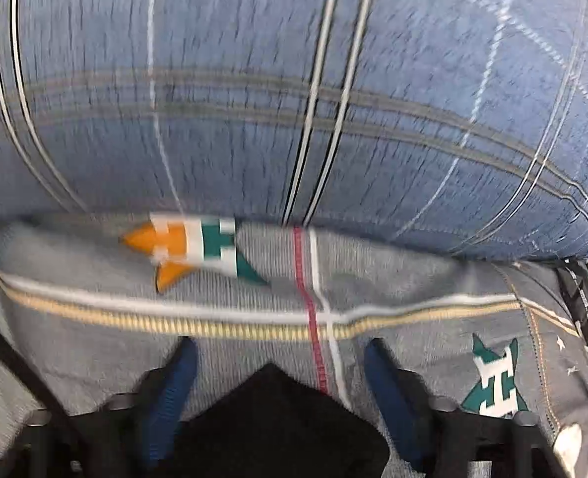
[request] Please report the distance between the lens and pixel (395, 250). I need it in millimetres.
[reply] Roughly 203 mm.
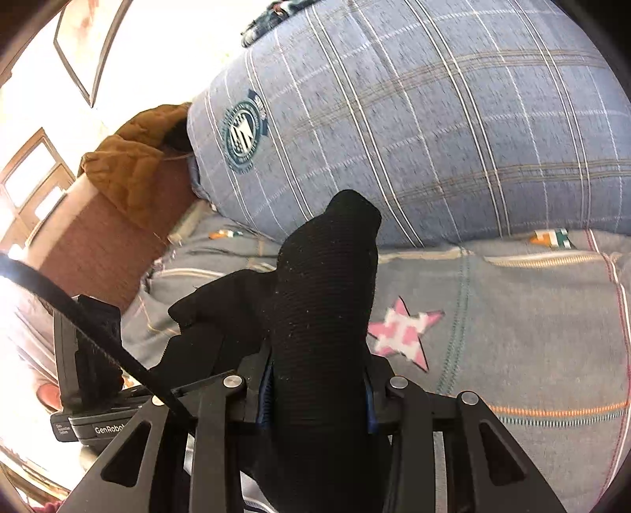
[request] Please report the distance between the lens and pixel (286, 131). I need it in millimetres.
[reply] Roughly 361 mm.
